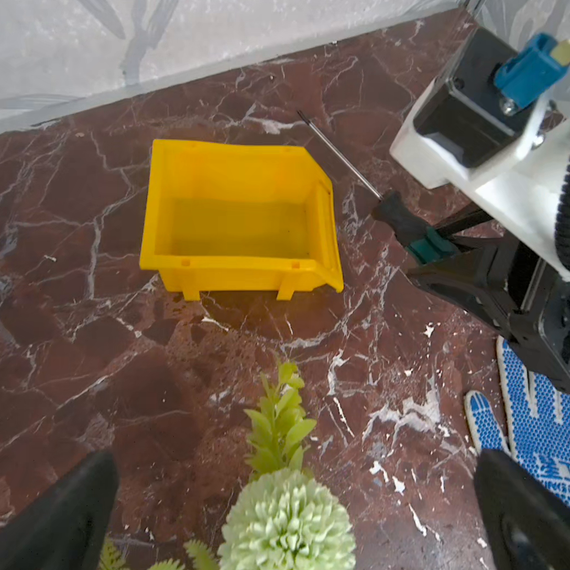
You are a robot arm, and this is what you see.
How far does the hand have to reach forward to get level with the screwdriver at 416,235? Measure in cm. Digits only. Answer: 17.0
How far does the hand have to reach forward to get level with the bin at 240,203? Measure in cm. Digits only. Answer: 32.9
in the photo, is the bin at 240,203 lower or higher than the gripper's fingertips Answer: higher
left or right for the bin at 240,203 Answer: left
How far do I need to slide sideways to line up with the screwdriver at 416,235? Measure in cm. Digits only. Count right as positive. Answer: +8.3
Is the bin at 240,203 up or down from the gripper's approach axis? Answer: down
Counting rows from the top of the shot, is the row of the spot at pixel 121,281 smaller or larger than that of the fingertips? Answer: smaller
